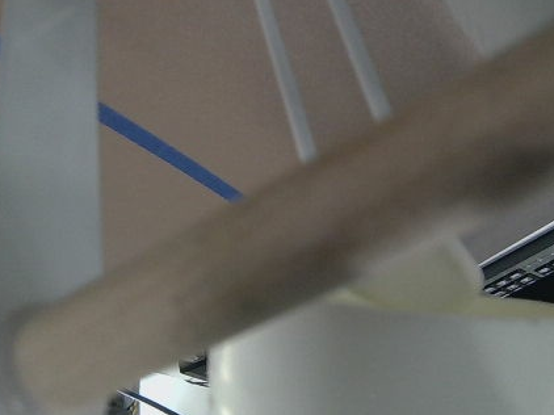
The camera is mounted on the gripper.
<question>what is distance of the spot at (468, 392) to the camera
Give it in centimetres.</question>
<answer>Maybe 10.0 centimetres.</answer>
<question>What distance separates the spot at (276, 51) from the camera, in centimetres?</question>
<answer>About 25.6 centimetres.</answer>
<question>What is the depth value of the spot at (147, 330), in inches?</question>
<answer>2.5 inches, roughly.</answer>
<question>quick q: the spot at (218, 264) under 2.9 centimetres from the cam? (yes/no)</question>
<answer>no</answer>
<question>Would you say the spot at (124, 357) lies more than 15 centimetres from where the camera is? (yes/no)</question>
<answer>no</answer>
